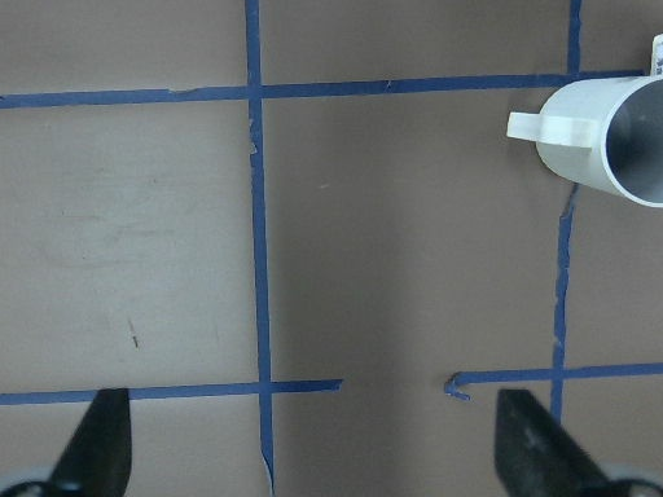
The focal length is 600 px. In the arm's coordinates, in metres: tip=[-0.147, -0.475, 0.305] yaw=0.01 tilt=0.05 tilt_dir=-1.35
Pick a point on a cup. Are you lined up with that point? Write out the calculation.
Cup: pixel (602, 131)
Going straight down, the gripper lands at: (274, 201)
Offset right in the picture ≈ 0.196 m
Offset up in the picture ≈ 0.058 m
Picture right, in the arm's axes = (cos(yaw), sin(yaw)) = (cos(0.01), sin(0.01)) = (1.000, 0.010)
Picture up, in the arm's axes = (-sin(yaw), cos(yaw)) = (-0.010, 1.000)
Move = offset right × picture right + offset up × picture up = 0.196 × (1.000, 0.010) + 0.058 × (-0.010, 1.000) = (0.195, 0.060) m
Target = tip + move = (-0.147, -0.475) + (0.195, 0.060) = (0.048, -0.415) m
Length of the move = √(0.195² + 0.060²) = 0.204 m
Lined up (within 0.02 m)? 0.204 ≥ 0.02, so no
